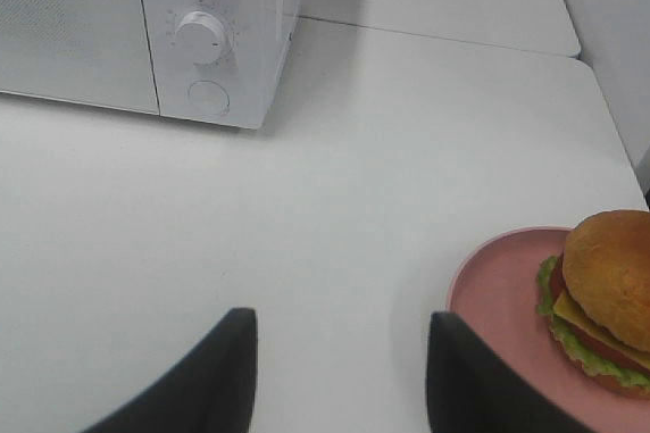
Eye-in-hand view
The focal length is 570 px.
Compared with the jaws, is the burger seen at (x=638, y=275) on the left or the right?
right
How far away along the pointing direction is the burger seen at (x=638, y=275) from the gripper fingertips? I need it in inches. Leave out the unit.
7.3
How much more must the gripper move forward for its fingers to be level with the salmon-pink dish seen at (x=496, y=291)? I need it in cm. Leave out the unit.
25.6
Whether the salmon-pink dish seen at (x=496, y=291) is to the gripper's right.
yep
